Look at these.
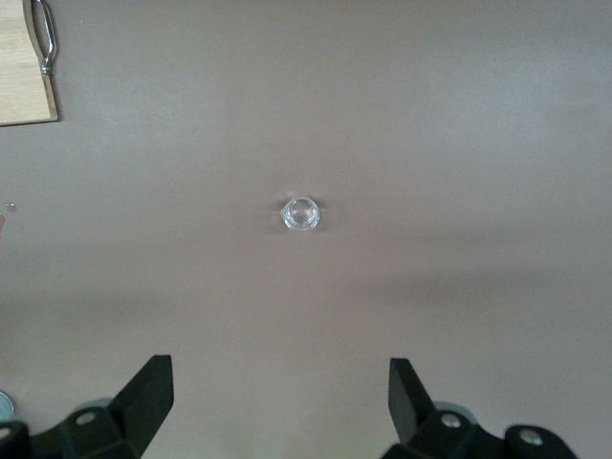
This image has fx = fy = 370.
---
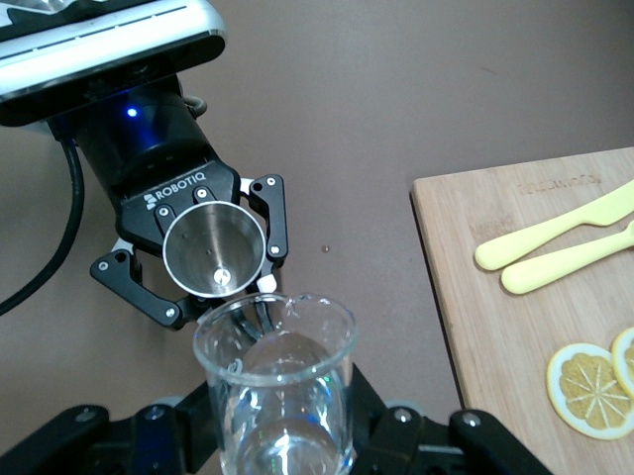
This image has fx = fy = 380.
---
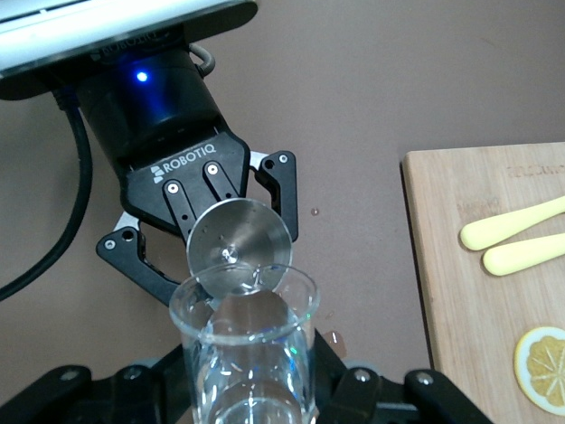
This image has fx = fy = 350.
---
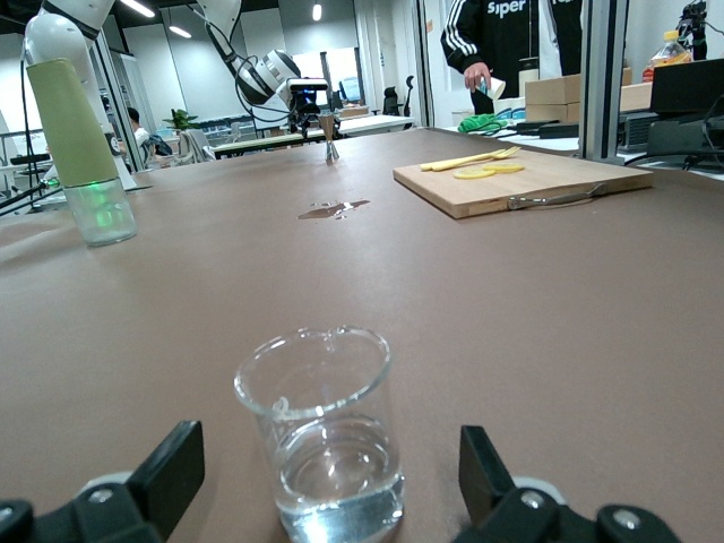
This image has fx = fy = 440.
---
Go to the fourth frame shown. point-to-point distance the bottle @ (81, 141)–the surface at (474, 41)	162 cm
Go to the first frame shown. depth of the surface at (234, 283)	58 cm
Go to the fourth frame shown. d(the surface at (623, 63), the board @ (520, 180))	26 cm
